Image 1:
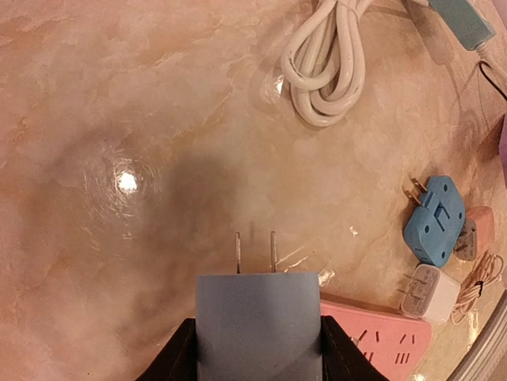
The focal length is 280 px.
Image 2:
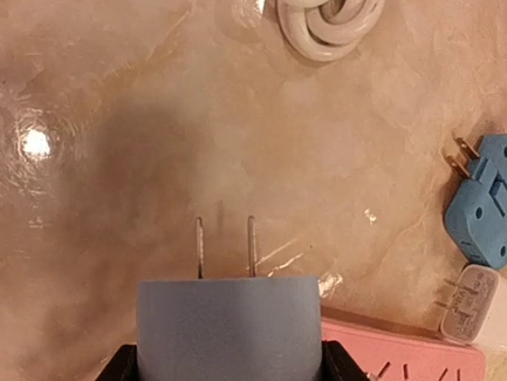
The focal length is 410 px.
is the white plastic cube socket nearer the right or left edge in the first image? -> right
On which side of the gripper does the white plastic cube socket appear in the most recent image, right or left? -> right
